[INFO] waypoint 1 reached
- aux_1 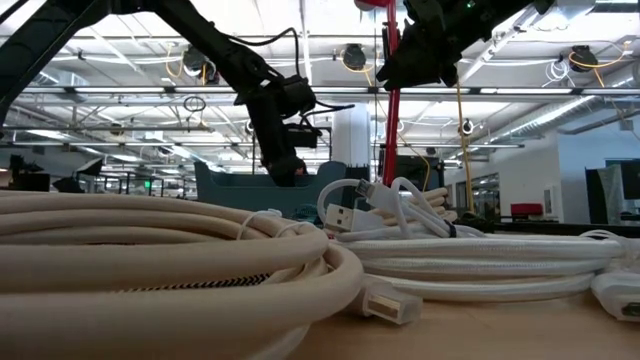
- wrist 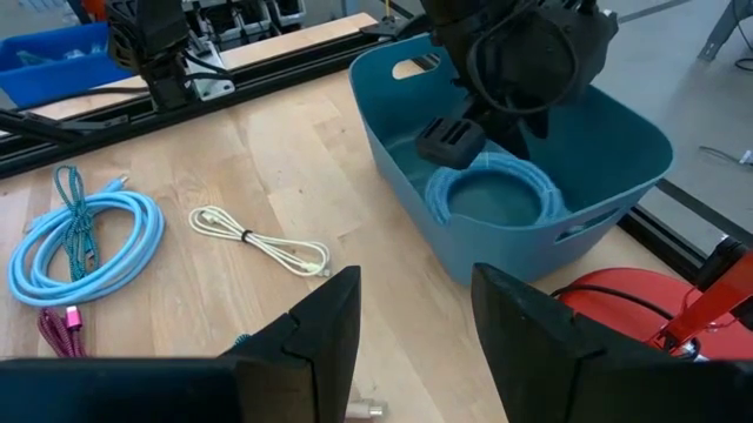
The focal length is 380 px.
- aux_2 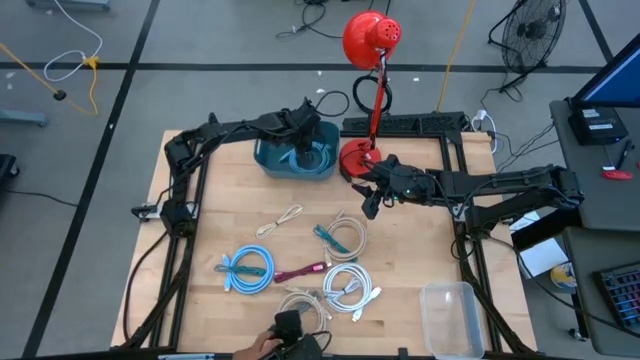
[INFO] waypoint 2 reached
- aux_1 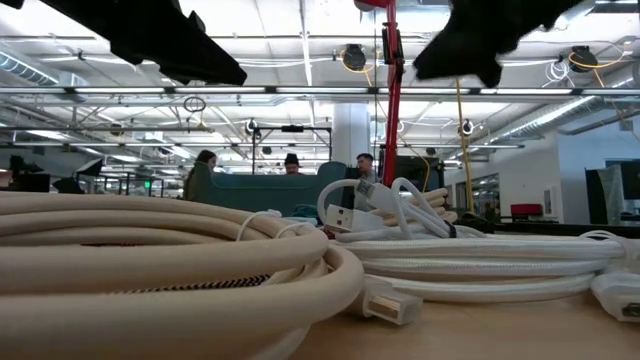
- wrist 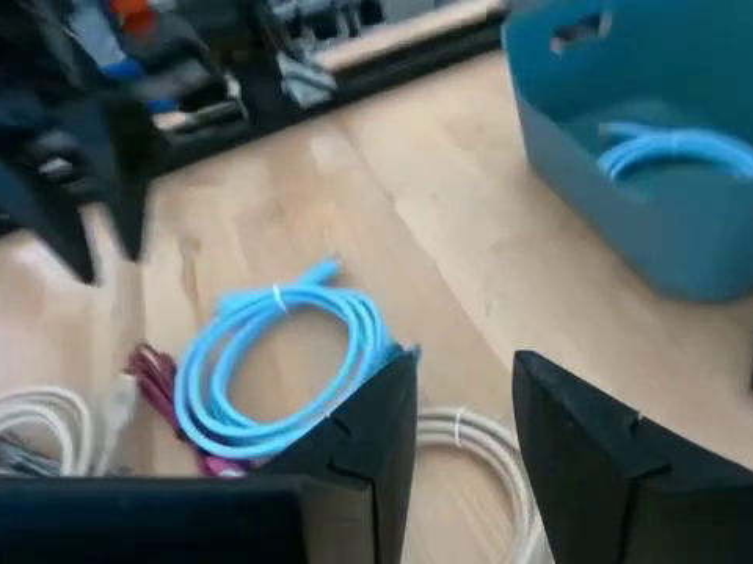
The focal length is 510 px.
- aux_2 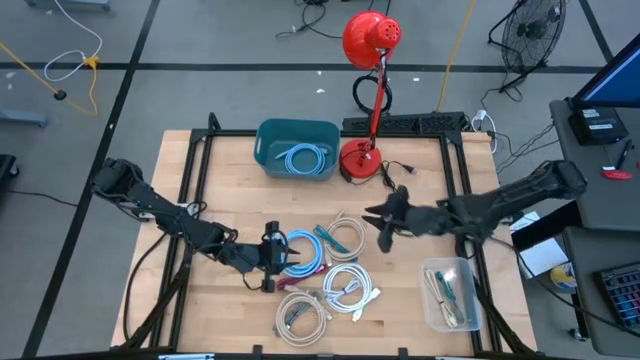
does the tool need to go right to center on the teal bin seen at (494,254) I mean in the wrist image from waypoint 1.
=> Yes.
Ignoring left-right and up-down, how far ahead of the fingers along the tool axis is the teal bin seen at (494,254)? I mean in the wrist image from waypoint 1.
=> About 5.9 inches.
